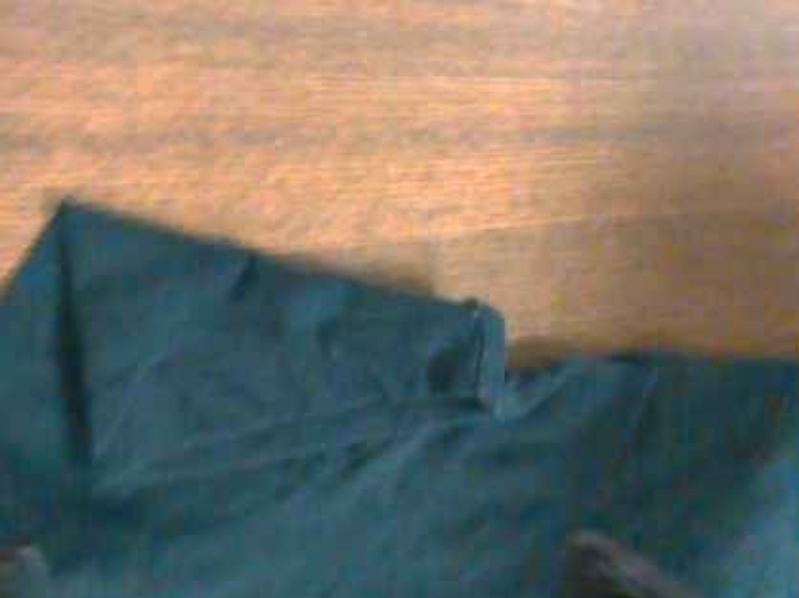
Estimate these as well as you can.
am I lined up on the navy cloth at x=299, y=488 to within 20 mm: No.
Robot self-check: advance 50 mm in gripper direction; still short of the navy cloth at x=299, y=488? Yes.
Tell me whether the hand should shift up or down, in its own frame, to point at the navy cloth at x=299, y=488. Down.
